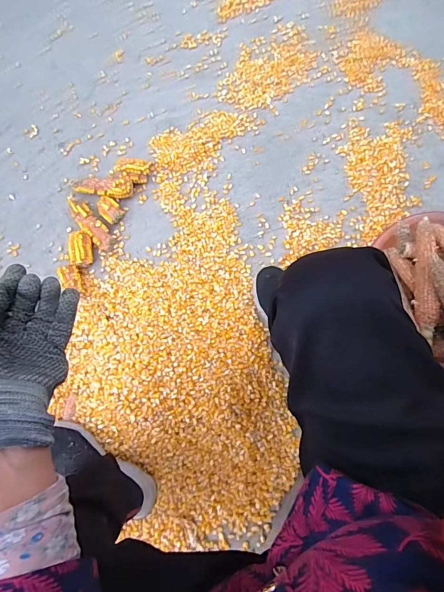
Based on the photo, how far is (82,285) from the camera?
0.769 meters

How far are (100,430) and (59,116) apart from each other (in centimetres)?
74.0

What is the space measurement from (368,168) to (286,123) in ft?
0.714

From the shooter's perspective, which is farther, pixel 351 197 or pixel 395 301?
pixel 351 197

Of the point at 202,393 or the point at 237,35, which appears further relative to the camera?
the point at 237,35

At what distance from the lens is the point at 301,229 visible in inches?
30.84

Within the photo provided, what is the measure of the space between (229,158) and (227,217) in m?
0.147

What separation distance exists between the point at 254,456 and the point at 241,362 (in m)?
0.180

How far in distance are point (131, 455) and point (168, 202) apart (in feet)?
1.755

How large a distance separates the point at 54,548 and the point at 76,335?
1.715 feet

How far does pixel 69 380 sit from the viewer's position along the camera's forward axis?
717 millimetres

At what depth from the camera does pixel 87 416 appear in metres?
0.701

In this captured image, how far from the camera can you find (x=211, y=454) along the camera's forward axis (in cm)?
69.7

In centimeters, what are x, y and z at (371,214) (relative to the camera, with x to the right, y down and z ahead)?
(32.6, -17.8, 78.4)

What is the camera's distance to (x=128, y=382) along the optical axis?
0.676 metres

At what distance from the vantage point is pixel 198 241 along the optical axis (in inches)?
30.90

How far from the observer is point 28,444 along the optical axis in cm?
25.7

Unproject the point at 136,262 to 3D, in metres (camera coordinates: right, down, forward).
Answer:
(-0.188, -0.073, 0.785)

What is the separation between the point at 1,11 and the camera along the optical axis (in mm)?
952

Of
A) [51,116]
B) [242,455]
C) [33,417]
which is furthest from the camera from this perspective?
[51,116]

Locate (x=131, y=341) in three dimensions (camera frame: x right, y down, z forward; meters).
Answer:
(-0.178, 0.089, 0.704)

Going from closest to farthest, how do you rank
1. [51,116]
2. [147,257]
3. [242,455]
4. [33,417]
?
[33,417] < [242,455] < [147,257] < [51,116]

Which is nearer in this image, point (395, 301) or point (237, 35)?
point (395, 301)
